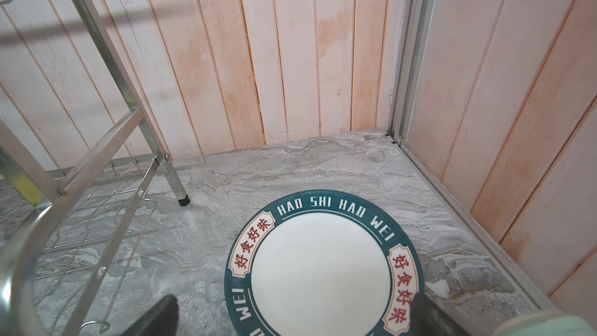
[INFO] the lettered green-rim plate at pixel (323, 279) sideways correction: 3.5 cm to the right.
